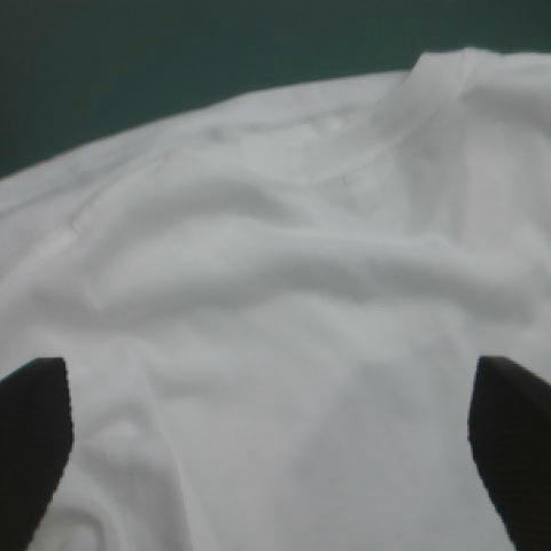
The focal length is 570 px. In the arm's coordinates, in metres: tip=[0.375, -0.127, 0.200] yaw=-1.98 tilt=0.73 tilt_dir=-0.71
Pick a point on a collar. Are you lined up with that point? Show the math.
Collar: pixel (400, 115)
Where the gripper would land if lowered vertically: (197, 421)
Error right in the image: about 0.110 m
Error up in the image: about 0.161 m
Image right, in the arm's axes = (cos(yaw), sin(yaw)) = (cos(-1.98), sin(-1.98)) = (-0.398, -0.917)
Image up, in the arm's axes = (-sin(yaw), cos(yaw)) = (0.917, -0.398)
Move = error right * image right + error up * image up = 0.110 * (-0.398, -0.917) + 0.161 * (0.917, -0.398) = (0.104, -0.165) m
Goal = tip + move = (0.375, -0.127) + (0.104, -0.165) = (0.479, -0.292) m
Length of the move = sqrt(0.104^2 + (-0.165)^2) = 0.195 m
Lined up (within 0.02 m)? 0.195 >= 0.02, so no
